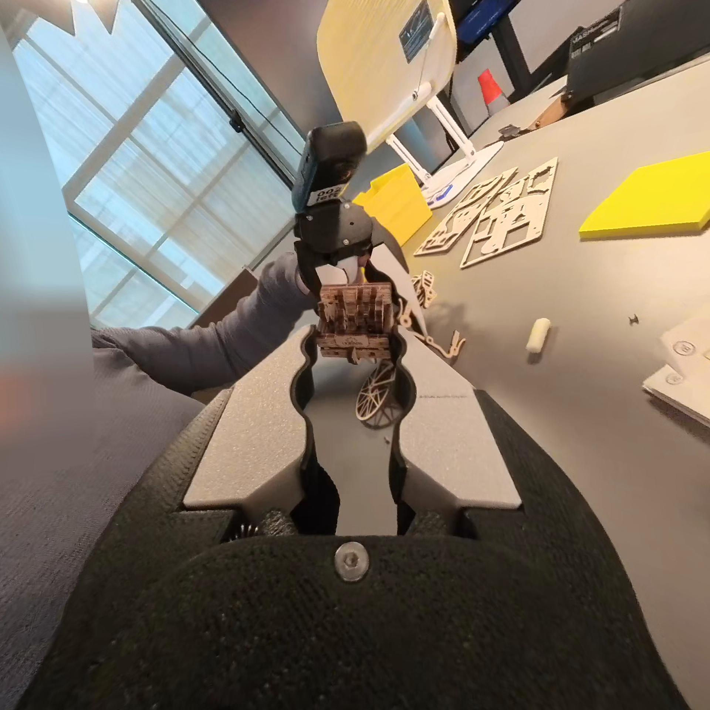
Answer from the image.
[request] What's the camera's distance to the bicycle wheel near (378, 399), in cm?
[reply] Approximately 30.4 cm
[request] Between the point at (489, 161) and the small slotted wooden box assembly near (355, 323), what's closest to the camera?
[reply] The small slotted wooden box assembly near (355, 323)
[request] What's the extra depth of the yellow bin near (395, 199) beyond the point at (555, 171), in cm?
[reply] Approximately 16.9 cm
